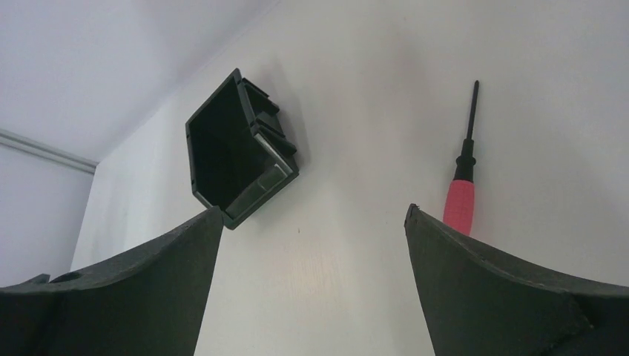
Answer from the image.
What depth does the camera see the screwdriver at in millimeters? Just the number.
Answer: 255
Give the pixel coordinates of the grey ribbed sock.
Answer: No grey ribbed sock in this image.
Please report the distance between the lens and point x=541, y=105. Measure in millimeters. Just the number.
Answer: 257
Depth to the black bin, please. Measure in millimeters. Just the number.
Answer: 479
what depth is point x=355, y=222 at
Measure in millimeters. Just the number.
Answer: 320
